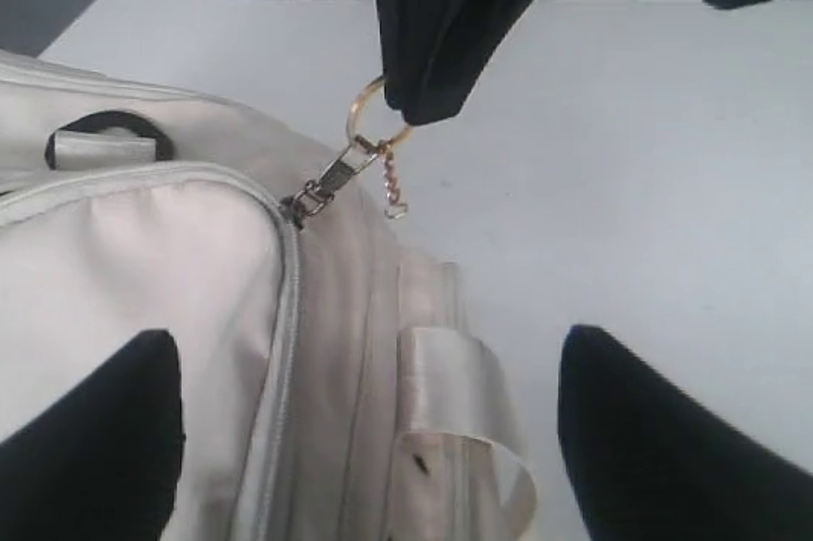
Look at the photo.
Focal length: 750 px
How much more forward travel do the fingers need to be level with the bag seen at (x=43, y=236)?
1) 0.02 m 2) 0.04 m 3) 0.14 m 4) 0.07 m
3
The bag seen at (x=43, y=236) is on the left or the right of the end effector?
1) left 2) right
1
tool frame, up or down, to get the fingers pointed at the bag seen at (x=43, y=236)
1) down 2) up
1
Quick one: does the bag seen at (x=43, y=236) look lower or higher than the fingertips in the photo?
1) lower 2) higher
2
